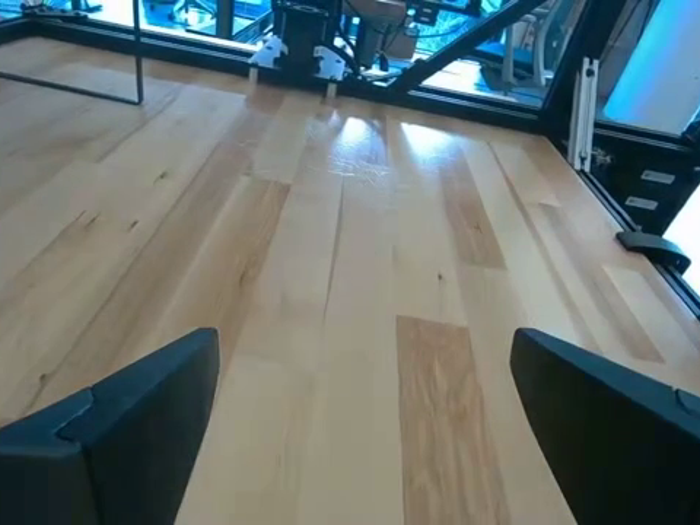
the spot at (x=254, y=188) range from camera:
39 cm.
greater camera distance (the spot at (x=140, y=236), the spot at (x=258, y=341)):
The spot at (x=140, y=236).
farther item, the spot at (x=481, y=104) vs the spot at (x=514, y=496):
The spot at (x=481, y=104).
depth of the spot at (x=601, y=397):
8 cm.
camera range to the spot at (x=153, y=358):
9 cm.
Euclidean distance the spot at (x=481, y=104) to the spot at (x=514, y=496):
58 cm.
